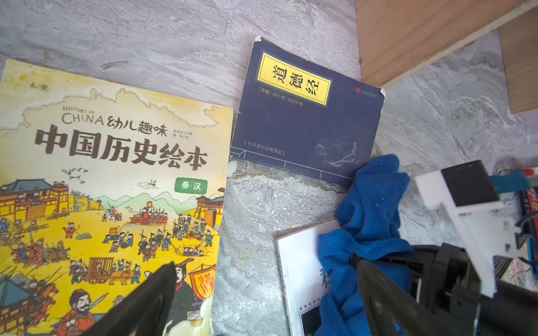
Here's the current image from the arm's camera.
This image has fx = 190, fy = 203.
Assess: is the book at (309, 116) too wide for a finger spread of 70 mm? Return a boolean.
true

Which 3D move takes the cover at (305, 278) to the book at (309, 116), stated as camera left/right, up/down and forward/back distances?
6 mm right / 182 mm up / 10 mm forward

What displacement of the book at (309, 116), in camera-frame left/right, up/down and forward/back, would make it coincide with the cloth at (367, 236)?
59 mm right / 130 mm down / 24 mm back

